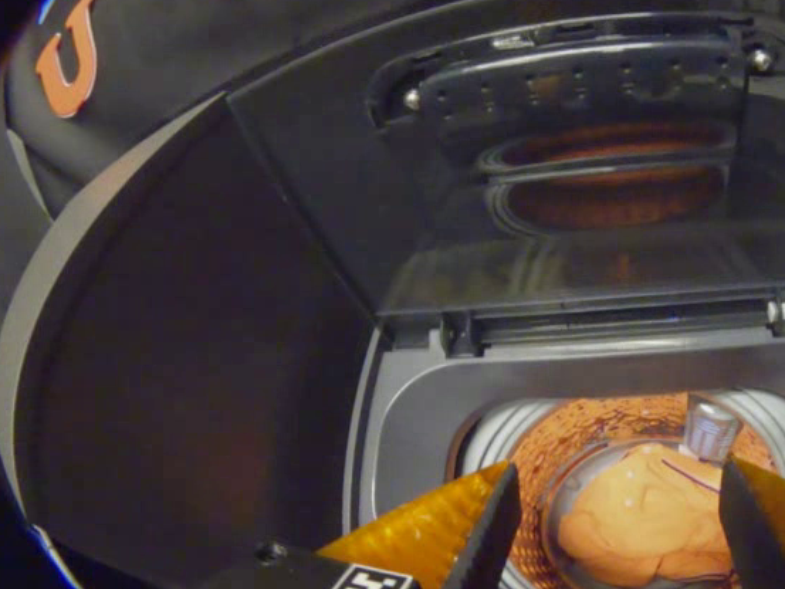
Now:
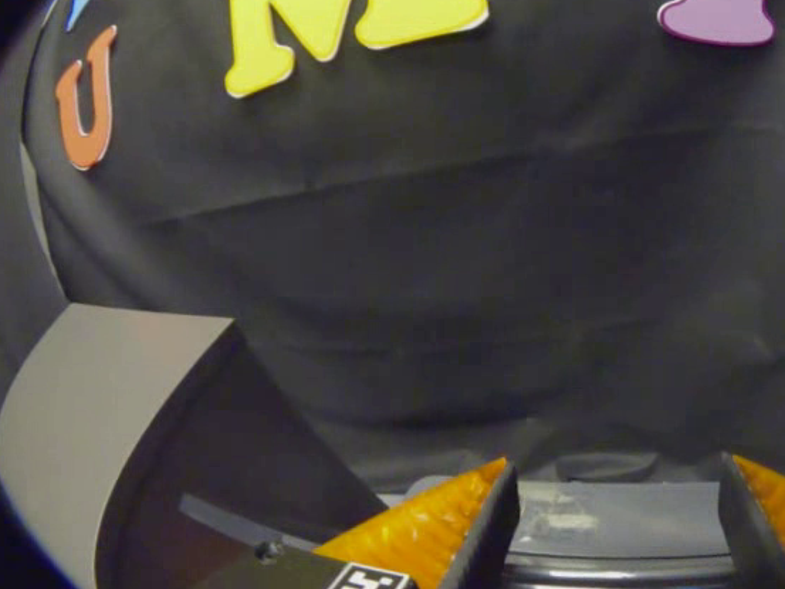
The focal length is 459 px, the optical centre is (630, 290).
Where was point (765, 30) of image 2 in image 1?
out of view
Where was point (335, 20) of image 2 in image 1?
out of view
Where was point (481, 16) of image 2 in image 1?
out of view
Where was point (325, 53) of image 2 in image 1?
out of view
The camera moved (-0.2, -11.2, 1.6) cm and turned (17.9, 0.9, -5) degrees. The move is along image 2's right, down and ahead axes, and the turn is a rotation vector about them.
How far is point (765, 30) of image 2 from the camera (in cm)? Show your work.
In image 1: out of view, so can't triangulate
Depth ≈ 42.1 cm
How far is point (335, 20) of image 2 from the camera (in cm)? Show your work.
In image 1: out of view, so can't triangulate
Depth ≈ 33.0 cm
